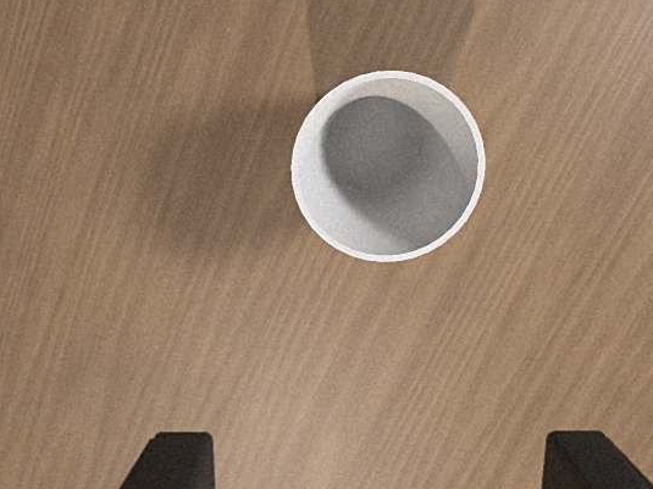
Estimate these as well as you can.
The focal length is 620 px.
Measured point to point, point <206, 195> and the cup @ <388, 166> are 10 cm apart.
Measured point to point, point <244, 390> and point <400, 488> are 12 cm apart.
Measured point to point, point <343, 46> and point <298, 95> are 4 cm apart.
